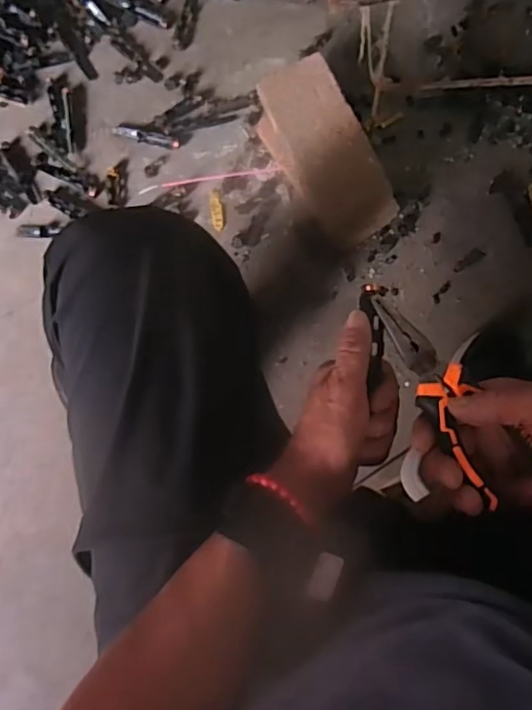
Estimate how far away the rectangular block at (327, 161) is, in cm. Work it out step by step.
Opposite edges: (275, 70), (368, 238)
Actual size ≈ 26.8 cm
Apparent size = √((368 - 275)² + (238 - 70)²) = 192 px
Focal length ≈ 580 px
Distance from the camera = focal length · actual size / apparent size = 580 · 26.8 / 192 = 81.0 cm
